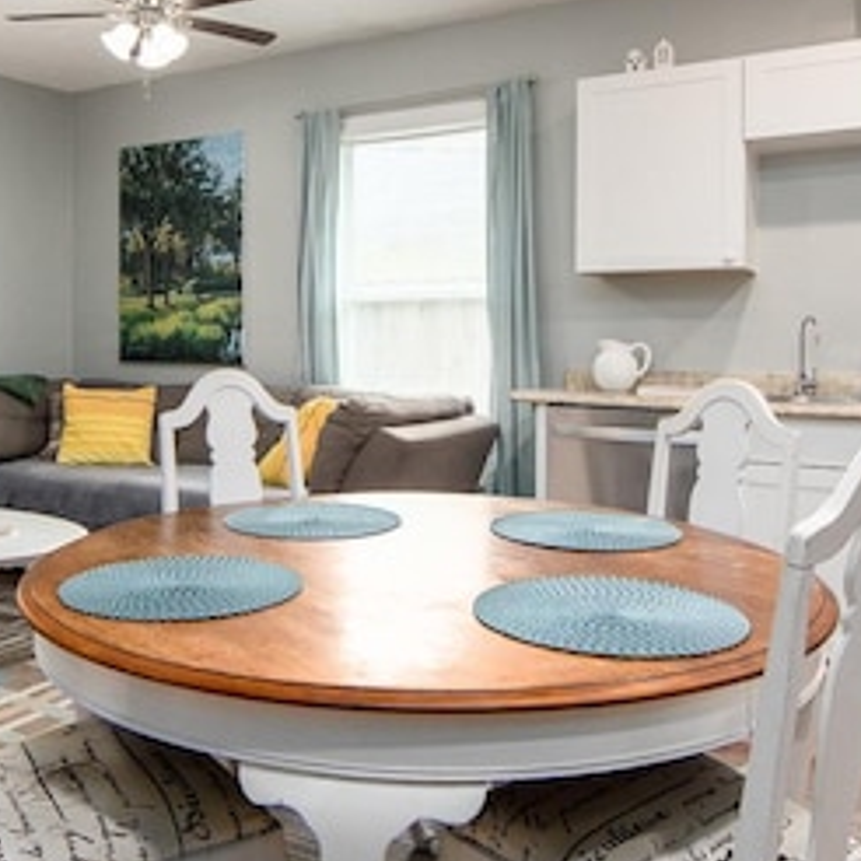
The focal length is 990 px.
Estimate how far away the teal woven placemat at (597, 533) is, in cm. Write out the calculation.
Opposite edges: (491, 527), (682, 536)
Real size ≈ 38.3 cm
Size in pixels = √((682 - 491)² + (536 - 527)²) = 191 px
Depth = focal length · real size / size in pixels = 990 · 38.3 / 191 = 198.5 cm
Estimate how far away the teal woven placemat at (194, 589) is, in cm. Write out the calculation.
Opposite edges: (57, 595), (302, 583)
Real size ≈ 38.6 cm
Size in pixels = √((302 - 57)² + (595 - 583)²) = 245 px
Depth = focal length · real size / size in pixels = 990 · 38.6 / 245 = 156.0 cm
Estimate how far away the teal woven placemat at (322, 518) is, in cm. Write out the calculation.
Opposite edges: (226, 520), (400, 520)
Real size ≈ 36.6 cm
Size in pixels = 400 - 226 = 174 px
Depth = focal length · real size / size in pixels = 990 · 36.6 / 174 = 208.2 cm
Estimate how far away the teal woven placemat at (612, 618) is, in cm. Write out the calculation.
Opposite edges: (473, 606), (752, 629)
Real size ≈ 39.8 cm
Size in pixels = √((752 - 473)² + (629 - 606)²) = 280 px
Depth = focal length · real size / size in pixels = 990 · 39.8 / 280 = 140.7 cm
